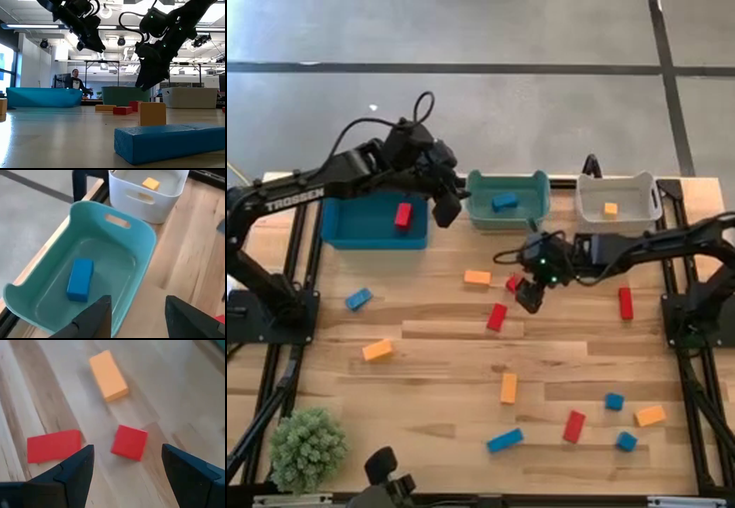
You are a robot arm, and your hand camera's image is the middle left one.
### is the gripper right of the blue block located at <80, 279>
Yes.

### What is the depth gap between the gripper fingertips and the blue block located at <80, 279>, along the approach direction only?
19.3 cm along the approach axis.

